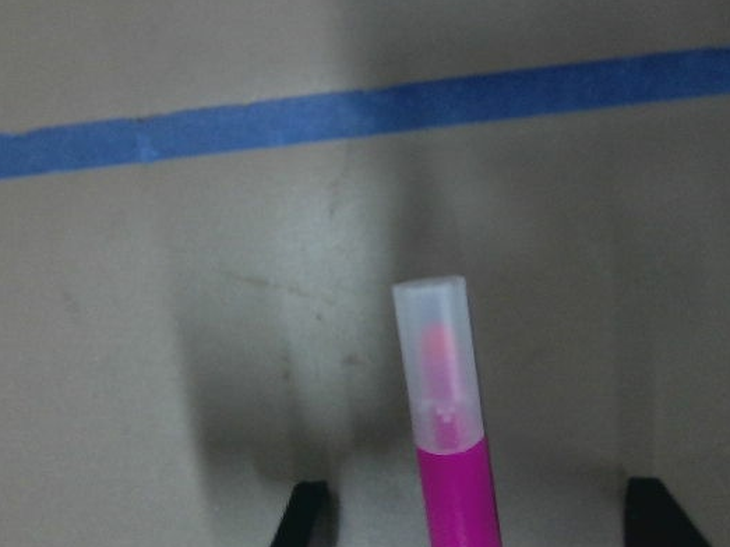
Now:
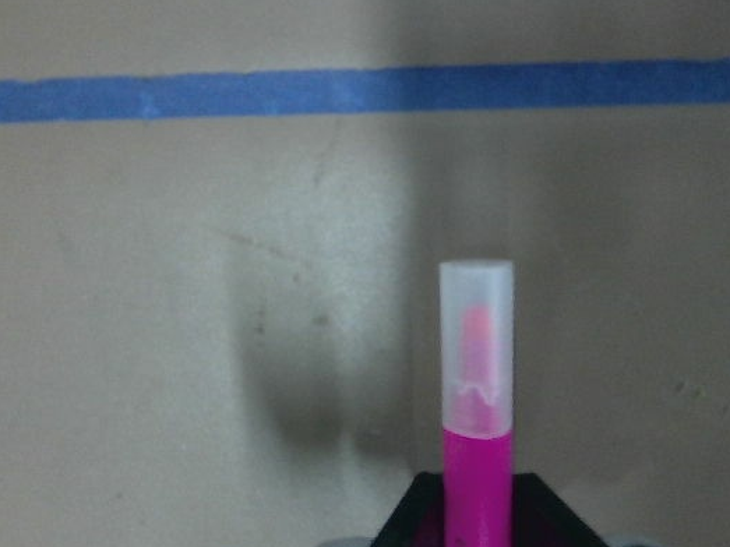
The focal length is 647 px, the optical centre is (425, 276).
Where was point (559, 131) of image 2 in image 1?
[585, 136]
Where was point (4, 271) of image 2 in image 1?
[2, 340]
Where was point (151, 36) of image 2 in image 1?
[141, 76]
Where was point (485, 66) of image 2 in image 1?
[500, 74]
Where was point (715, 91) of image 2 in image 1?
out of view
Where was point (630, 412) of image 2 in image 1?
[690, 430]
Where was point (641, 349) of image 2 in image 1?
[696, 361]
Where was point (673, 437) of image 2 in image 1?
out of view
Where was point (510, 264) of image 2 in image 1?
moved
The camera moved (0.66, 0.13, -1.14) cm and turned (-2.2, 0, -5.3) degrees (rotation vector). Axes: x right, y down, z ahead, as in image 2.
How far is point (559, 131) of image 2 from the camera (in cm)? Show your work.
Match in image 1: (585, 136)
Lens distortion: small
With the camera's turn undone = (585, 136) rotated by (2.2, 0, 5.3) degrees = (600, 125)
Parallax in x = 600 - 559 = 41 px
Pixels from centre = 600 - 425 = 175 px
Depth = (focal length * move right - pixels from centre * move ahead) / parallax = (647 * 0.66 - 175 * (-1.14)) / 41 = (427.02 - (-199.5)) / 41 = 626.52 / 41 = 15.3 cm
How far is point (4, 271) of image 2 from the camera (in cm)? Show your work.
Match in image 1: (2, 340)
Lens distortion: small
With the camera's turn undone = (2, 340) rotated by (2.2, 0, 5.3) degrees = (0, 276)
Parallax in y = 276 - 271 = 5 px, too small to triangulate
Depth: about 16.0 cm
